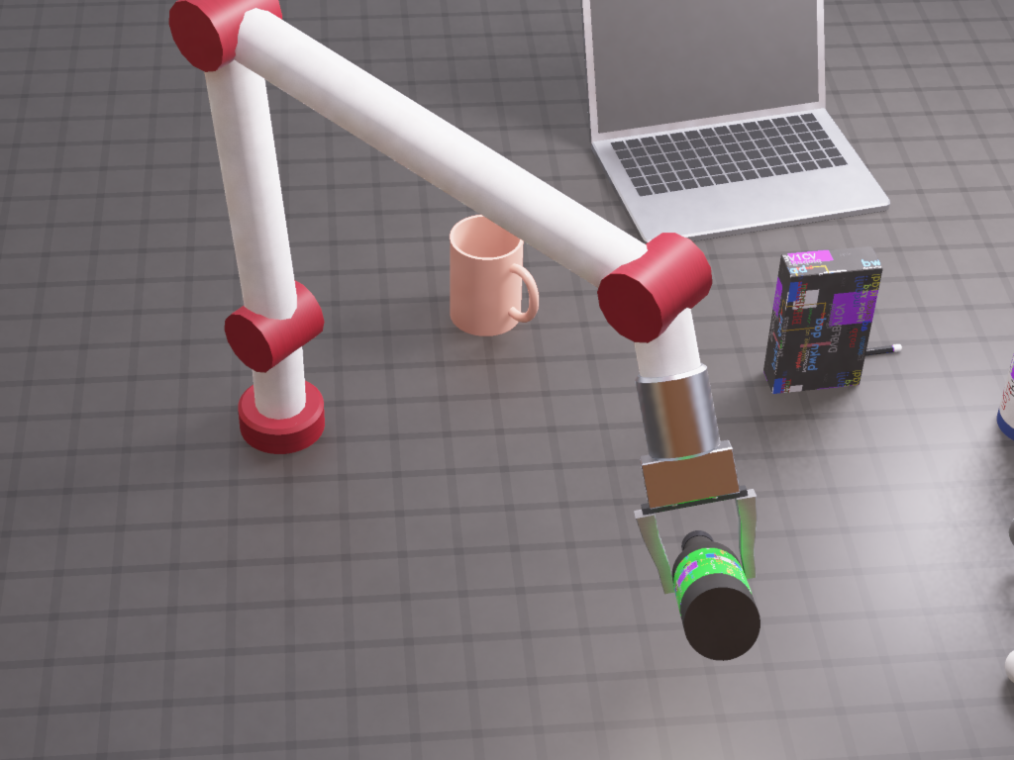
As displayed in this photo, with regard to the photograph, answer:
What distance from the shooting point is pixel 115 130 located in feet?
7.478

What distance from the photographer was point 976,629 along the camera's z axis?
172.2 cm

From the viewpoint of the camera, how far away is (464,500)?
6.003ft

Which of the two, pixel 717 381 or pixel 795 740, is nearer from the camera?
pixel 795 740

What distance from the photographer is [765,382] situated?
1966mm

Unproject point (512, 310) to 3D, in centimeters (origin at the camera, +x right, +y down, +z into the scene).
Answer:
(0.6, -7.5, 199.8)

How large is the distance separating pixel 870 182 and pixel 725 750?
85.1cm

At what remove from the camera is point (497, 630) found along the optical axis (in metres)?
1.708

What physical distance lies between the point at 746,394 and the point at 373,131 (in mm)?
580

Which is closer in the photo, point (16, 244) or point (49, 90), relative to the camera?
point (16, 244)

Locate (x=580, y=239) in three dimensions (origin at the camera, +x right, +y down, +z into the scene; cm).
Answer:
(6.0, -11.4, 152.0)

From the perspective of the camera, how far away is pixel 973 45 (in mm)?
2466

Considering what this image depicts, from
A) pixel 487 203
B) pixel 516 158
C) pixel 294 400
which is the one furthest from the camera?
pixel 516 158

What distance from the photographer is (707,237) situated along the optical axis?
2.141 m

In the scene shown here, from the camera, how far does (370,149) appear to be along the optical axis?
2.261 m

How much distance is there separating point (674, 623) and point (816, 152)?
763 millimetres

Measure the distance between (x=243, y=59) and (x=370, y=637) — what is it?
0.528 metres
